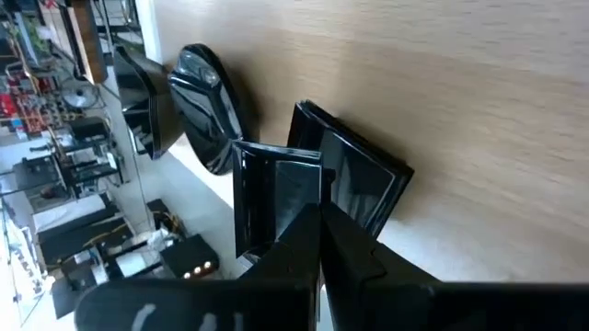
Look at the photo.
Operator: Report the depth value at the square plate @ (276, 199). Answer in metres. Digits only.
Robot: 0.122
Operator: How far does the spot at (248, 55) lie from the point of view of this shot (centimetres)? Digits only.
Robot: 19.5
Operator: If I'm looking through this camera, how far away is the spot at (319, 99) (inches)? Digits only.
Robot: 6.3
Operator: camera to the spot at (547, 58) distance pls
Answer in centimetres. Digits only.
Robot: 8.7
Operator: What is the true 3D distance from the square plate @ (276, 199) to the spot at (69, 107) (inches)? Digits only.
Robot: 206.0
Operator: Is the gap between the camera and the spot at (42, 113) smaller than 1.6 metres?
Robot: No
